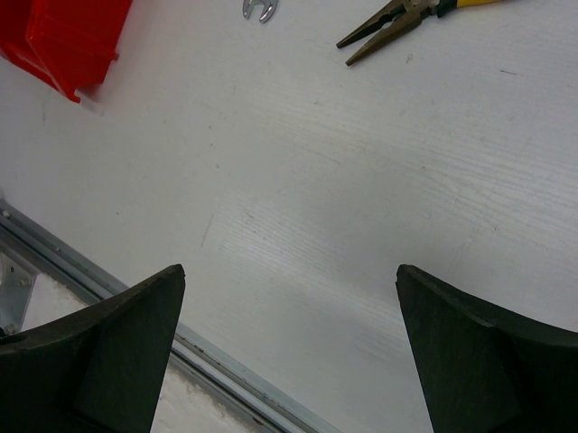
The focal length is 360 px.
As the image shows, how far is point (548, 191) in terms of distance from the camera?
21.0 centimetres

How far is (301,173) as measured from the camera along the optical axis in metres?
0.27

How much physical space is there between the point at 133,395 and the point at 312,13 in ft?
0.91

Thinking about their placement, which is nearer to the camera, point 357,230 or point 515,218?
point 515,218

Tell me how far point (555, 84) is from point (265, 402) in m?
0.30

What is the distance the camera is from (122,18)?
13.71 inches

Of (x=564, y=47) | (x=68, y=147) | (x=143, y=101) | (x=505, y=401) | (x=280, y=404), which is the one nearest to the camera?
(x=505, y=401)

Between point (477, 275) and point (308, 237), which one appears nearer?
point (477, 275)

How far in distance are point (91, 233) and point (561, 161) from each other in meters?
0.41

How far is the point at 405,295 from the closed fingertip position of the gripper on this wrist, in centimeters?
4.7

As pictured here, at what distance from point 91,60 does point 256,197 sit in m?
0.22

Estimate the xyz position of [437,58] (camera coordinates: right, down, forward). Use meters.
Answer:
(0.097, -0.108, 0.237)

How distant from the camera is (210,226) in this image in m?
0.31

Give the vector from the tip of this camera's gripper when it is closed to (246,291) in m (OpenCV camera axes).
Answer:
(-0.037, 0.037, 0.143)

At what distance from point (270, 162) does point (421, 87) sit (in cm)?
12.3

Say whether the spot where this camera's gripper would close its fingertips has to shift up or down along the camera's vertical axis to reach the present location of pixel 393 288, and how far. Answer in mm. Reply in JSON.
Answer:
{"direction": "down", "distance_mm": 25}

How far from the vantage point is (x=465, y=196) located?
0.23m

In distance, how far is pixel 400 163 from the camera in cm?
24.5

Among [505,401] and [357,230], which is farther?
[357,230]

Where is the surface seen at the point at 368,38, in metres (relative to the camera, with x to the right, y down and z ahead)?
(0.055, -0.131, 0.256)

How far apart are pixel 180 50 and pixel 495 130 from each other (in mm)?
272

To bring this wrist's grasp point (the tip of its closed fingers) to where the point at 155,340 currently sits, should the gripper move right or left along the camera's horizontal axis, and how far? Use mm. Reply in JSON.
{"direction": "left", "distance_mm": 44}

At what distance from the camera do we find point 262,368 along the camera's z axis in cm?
28.5

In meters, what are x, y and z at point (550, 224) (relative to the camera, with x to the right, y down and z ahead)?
(0.153, 0.003, 0.210)

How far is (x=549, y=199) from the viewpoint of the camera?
8.27 inches

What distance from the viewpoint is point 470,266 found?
0.742 feet

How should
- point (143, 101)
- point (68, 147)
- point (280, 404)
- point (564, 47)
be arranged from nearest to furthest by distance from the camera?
1. point (564, 47)
2. point (280, 404)
3. point (143, 101)
4. point (68, 147)
